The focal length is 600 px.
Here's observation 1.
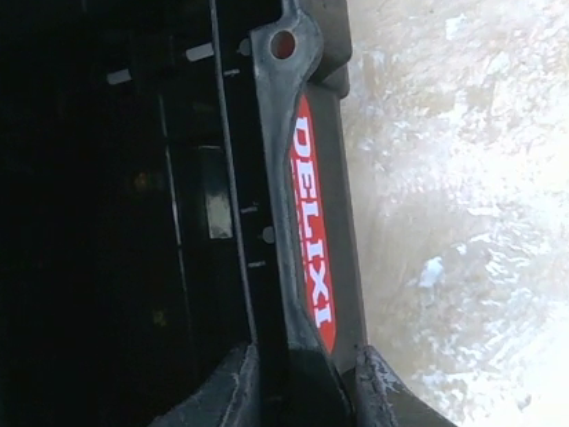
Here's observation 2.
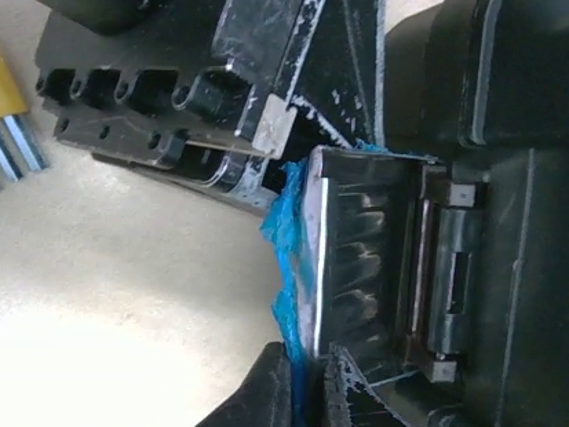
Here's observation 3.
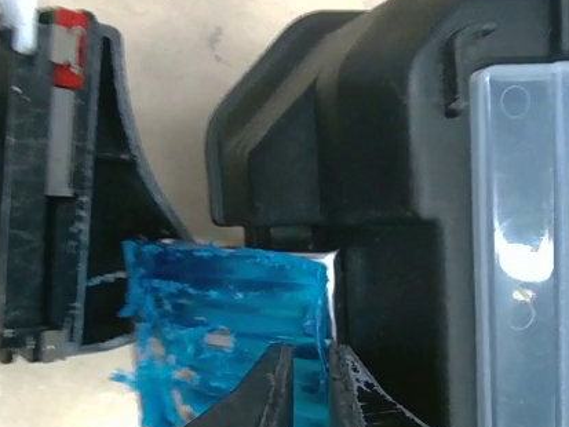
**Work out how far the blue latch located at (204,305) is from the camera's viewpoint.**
17.3 centimeters.

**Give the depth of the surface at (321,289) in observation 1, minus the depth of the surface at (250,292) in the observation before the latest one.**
-9.9 centimeters.

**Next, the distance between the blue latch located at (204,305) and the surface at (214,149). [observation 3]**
5.6 centimeters.

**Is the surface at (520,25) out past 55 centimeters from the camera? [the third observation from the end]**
No.

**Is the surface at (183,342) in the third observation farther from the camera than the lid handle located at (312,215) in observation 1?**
Yes.

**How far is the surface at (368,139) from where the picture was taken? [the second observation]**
16.0 centimeters.

